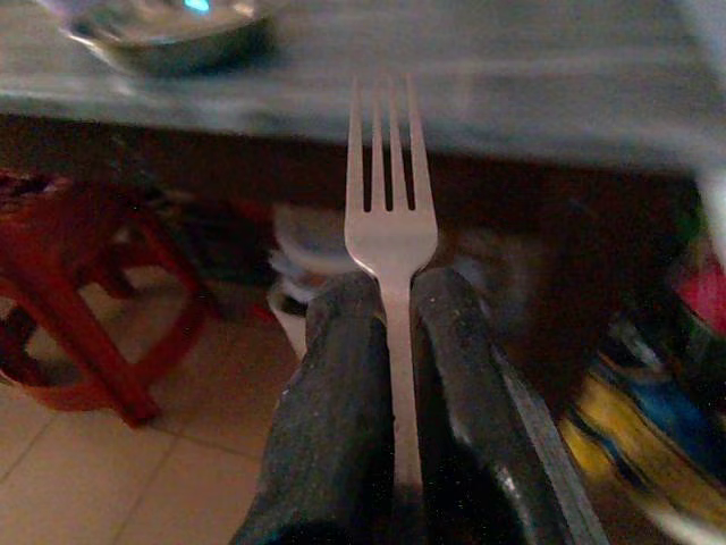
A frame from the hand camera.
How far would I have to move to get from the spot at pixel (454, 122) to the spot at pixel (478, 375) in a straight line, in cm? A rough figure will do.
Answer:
~19 centimetres
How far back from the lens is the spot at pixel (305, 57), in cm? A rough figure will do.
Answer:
~31 centimetres
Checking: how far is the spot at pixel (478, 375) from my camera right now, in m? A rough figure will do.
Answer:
~0.06 metres
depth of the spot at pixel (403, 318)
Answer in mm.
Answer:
~96 millimetres
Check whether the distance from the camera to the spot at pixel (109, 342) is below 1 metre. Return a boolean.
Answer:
True
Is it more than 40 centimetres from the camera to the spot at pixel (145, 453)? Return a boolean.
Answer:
True
